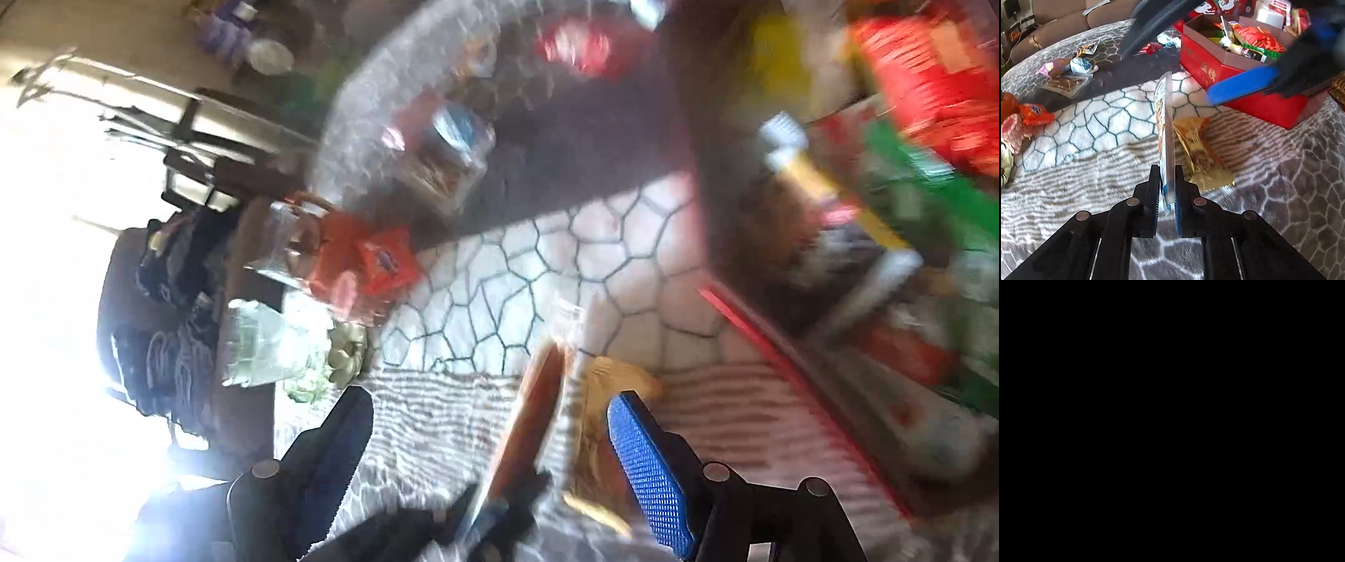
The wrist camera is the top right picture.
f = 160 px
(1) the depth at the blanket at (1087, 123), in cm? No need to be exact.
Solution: 18 cm or so.
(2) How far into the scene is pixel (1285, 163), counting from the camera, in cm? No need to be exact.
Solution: Maybe 14 cm.
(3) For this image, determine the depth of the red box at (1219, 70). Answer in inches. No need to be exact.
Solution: Looks like 6 in.
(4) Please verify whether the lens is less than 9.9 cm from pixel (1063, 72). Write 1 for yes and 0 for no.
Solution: 0
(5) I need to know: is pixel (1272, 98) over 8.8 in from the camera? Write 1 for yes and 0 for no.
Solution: 0
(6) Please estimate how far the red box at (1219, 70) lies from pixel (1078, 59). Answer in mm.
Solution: Looks like 230 mm.
